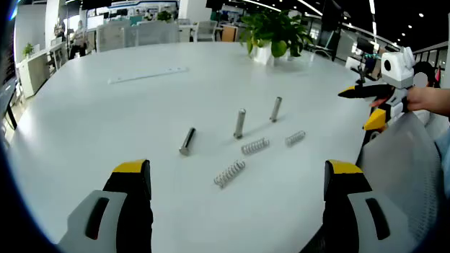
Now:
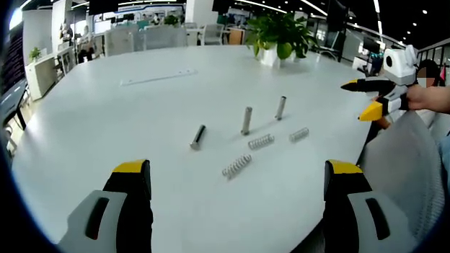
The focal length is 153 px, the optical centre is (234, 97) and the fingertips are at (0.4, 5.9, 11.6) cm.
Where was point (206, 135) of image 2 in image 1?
[197, 139]
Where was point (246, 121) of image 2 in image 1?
[239, 124]
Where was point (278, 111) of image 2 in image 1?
[273, 112]
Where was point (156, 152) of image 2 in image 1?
[148, 153]
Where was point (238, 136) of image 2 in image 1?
[230, 140]
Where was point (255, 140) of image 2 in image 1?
[249, 145]
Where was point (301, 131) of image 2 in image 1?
[297, 134]
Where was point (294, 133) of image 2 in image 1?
[290, 136]
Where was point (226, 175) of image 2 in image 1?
[218, 184]
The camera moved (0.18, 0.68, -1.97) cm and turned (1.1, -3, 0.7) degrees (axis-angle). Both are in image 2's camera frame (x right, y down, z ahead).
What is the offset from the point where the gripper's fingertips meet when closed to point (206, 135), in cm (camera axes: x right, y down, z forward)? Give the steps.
Same point in image 1: (197, 139)
Lens distortion: small
Without the rotation = (197, 139) rotated by (-1.1, 3, -0.7) degrees = (206, 142)
Shift in y = 142 - 135 = 7 px, too small to triangulate
Depth ≈ 28.2 cm
Right of the camera ≈ -5.2 cm
Down from the camera ≈ 7.3 cm
From the fingertips = (right, down, depth) - fingertips = (-5.2, 7.3, 28.2) - (0.4, 5.9, 11.6) = (-5.6, 1.4, 16.6) cm
Would the fingertips close on that exact spot? no
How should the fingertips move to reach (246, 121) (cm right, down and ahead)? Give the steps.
Same point in image 1: (239, 124)
Lens distortion: small
Without the rotation = (239, 124) rotated by (-1.1, 3, -0.7) degrees = (247, 127)
Shift in y = 127 - 121 = 6 px, too small to triangulate
Depth ≈ 28.1 cm
Right of the camera = (x - centre x) * depth / focal length = (246 - 234) * 28.1 / 153 = 2.2 cm
Down from the camera = (y - centre y) * depth / focal length = (121 - 97) * 28.1 / 153 = 4.4 cm
From the fingertips = (right, down, depth) - fingertips = (2.2, 4.4, 28.1) - (0.4, 5.9, 11.6) = (1.8, -1.5, 16.5) cm
Would the fingertips close on that exact spot? no
